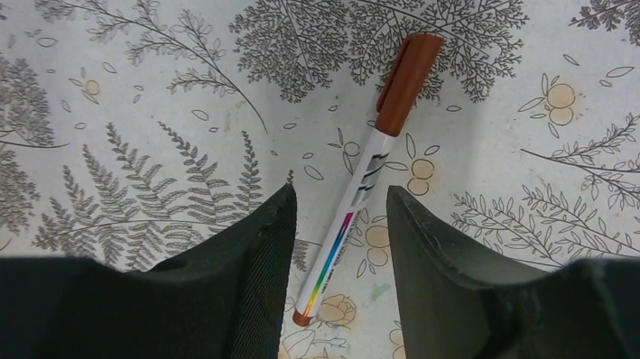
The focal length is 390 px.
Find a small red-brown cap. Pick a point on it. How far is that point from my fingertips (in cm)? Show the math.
Where the fingertips would meet: pixel (342, 195), depth ~ 14.9 cm
Small red-brown cap: pixel (419, 50), depth ~ 14.9 cm
Ahead = object depth - fingertip depth = 14.9 - 14.9 = 0.0 cm
Right of the fingertips ~ 2.9 cm
Down from the fingertips ~ -5.5 cm
Distance = sqrt(ahead**2 + right**2 + down**2) = sqrt(0.0**2 + 2.9**2 + (-5.5)**2) = 6.2 cm
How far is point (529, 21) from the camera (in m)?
0.149
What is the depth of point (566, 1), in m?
0.145
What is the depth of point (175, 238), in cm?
19.6
